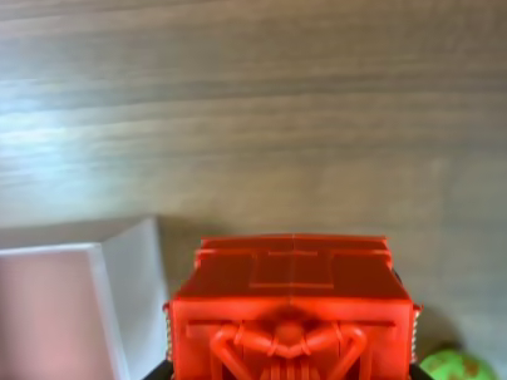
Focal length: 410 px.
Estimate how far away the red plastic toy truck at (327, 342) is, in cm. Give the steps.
Physical size ≈ 4.3 cm
Opposite edges: (173, 342), (412, 342)
Size in the image = 412 − 173 = 239 px
Distance from the camera = focal length × physical size ÷ size in the image = 410 × 4.3 ÷ 239 = 7.4 cm
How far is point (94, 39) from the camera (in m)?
0.29
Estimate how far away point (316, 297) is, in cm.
7.3
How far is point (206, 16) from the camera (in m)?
0.28
